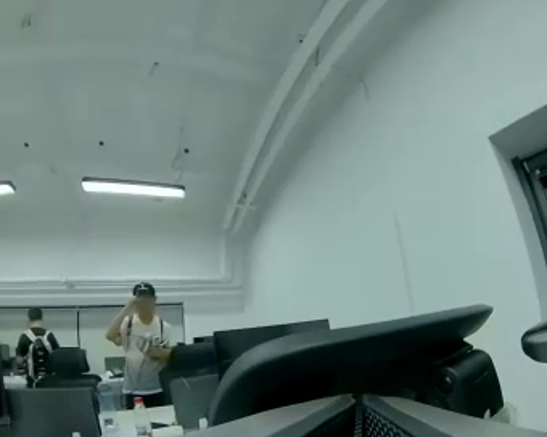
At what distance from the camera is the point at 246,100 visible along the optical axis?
8.717ft

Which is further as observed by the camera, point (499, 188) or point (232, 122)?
point (232, 122)

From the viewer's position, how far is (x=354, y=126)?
1.651m

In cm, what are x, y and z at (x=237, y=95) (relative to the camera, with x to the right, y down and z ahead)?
(-41.7, -127.2, 259.9)

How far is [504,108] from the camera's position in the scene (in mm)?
637

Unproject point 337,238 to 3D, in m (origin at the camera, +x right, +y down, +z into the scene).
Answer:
(0.439, 0.135, 1.679)

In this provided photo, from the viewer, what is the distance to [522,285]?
18.99 inches

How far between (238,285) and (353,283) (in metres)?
3.099

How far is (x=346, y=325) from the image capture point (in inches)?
56.84

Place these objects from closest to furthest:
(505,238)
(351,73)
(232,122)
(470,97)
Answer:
(505,238) → (470,97) → (351,73) → (232,122)

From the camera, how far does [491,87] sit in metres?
0.699

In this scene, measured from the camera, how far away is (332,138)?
194.7cm

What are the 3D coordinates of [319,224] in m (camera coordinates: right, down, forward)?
(0.364, 0.040, 1.975)

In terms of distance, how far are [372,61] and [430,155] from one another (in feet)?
3.360

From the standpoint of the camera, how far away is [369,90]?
154.5 cm

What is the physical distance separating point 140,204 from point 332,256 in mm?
3538

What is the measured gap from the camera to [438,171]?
3.001 ft

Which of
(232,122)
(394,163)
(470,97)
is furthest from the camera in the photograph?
(232,122)

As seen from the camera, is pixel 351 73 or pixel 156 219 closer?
pixel 351 73

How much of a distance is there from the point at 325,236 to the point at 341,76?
135.5 centimetres

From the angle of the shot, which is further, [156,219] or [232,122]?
[156,219]

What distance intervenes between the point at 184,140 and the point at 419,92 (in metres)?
2.750

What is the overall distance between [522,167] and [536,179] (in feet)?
0.269
